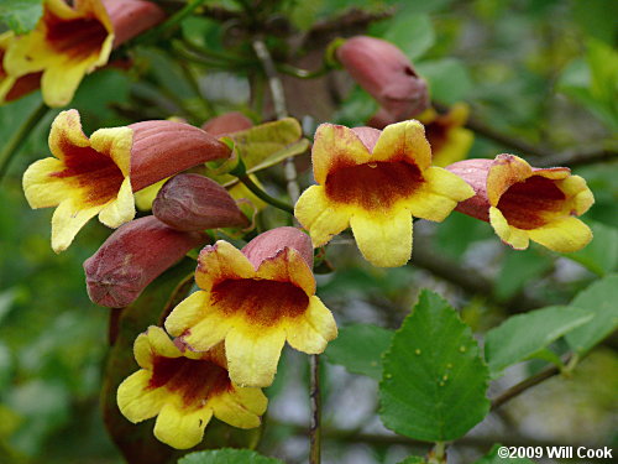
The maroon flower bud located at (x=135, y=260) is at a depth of 26.5cm.
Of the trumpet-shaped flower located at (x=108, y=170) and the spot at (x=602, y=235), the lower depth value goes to the trumpet-shaped flower located at (x=108, y=170).
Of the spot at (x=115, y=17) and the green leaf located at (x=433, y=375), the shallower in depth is the green leaf located at (x=433, y=375).
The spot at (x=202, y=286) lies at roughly 24.8cm from the camera.
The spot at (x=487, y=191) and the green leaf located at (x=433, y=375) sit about 5.1cm from each other.
